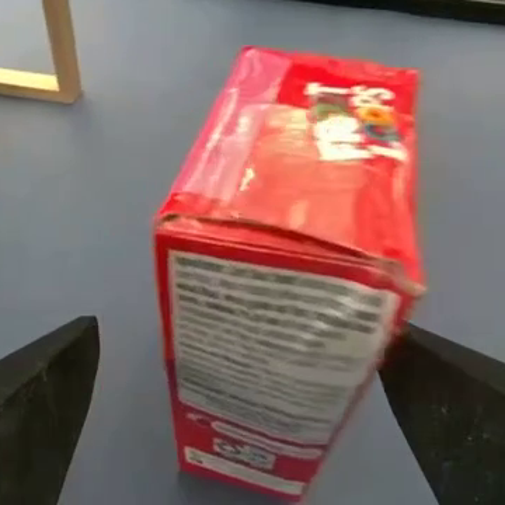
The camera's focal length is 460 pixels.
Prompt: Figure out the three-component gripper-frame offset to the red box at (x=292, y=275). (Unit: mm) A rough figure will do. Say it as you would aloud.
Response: four millimetres to the right; thirty millimetres up; thirty-five millimetres back

